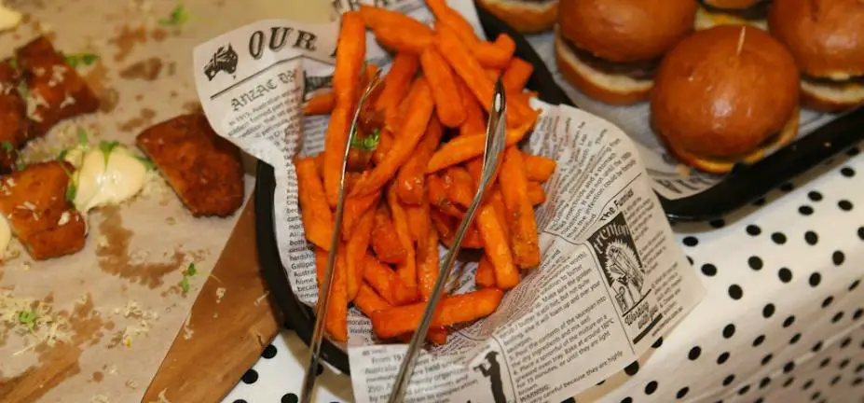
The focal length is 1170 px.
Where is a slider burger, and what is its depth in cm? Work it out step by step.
Position in the image: (725, 98)
Edges: (662, 139), (790, 55)
Apparent span = √((790 − 662)² + (139 − 55)²) = 153 px
Actual span ≈ 6.7 cm
Depth = focal length × actual span / apparent span = 1170 × 6.7 / 153 = 51.2 cm
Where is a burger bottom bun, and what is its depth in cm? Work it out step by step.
Position in the image: (730, 163)
Edges: (681, 161), (797, 133)
Apparent span = √((797 − 681)² + (161 − 133)²) = 119 px
Actual span ≈ 5.3 cm
Depth = focal length × actual span / apparent span = 1170 × 5.3 / 119 = 52.1 cm
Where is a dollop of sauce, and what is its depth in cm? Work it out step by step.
Position in the image: (104, 175)
Edges: (72, 180), (146, 169)
Apparent span = √((146 − 72)² + (180 − 169)²) = 75 px
Actual span ≈ 3.5 cm
Depth = focal length × actual span / apparent span = 1170 × 3.5 / 75 = 54.6 cm
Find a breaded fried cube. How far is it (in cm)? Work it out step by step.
Position in the image: (197, 164)
Edges: (157, 123), (238, 208)
Apparent span = √((238 − 157)² + (208 − 123)²) = 117 px
Actual span ≈ 5.3 cm
Depth = focal length × actual span / apparent span = 1170 × 5.3 / 117 = 53.0 cm
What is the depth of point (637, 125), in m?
0.555
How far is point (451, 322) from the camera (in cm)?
45.6
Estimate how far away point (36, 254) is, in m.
0.512
